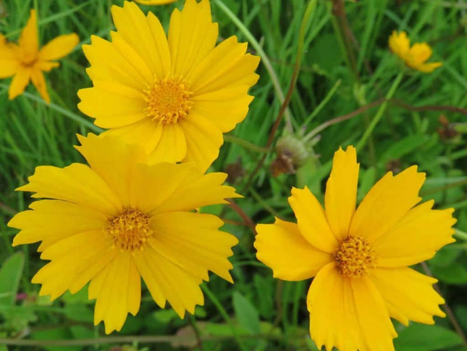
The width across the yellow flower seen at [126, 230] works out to 5cm.
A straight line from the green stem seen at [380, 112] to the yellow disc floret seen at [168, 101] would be 7cm long.
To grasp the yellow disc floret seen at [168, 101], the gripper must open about 1cm.
